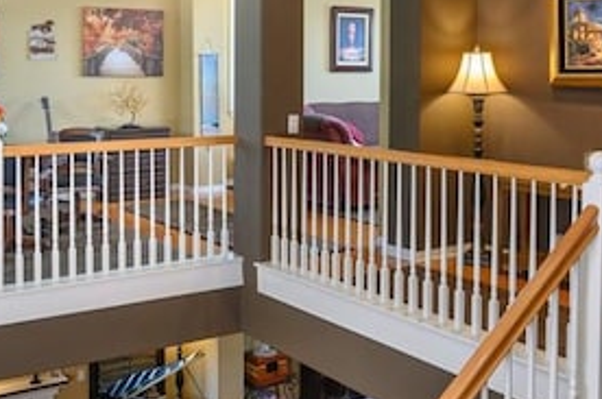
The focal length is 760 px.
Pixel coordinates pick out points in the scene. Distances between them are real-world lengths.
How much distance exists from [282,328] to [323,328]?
1.25 ft

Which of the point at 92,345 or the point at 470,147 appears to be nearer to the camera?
the point at 92,345

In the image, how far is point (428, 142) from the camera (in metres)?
5.52

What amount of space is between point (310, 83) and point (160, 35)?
202 cm

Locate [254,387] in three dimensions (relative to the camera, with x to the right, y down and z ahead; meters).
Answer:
(-0.65, 2.45, 10.46)

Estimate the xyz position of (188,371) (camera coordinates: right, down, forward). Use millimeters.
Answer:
(-1377, 2045, 9410)

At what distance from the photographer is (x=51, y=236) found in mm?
4820

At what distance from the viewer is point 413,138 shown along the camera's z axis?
18.0 feet

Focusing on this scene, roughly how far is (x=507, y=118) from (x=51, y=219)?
130 inches

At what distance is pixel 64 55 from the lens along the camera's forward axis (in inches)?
311

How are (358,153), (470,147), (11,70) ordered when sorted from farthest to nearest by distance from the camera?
1. (11,70)
2. (470,147)
3. (358,153)

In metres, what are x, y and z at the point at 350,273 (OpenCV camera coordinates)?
(0.26, 0.39, 4.24)

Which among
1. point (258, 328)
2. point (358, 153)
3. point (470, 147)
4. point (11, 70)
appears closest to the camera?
point (358, 153)

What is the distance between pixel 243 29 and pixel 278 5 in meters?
0.28

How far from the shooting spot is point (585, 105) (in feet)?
16.9

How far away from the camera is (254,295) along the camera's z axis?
4910 millimetres

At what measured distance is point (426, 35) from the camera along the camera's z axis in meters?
5.39

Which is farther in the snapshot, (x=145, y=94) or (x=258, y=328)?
(x=145, y=94)

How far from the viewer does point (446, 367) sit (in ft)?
12.1

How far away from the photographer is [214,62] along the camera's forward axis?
8.43 metres

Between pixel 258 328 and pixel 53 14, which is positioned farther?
pixel 53 14

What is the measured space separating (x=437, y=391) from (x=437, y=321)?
327 mm

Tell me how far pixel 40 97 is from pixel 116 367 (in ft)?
11.8
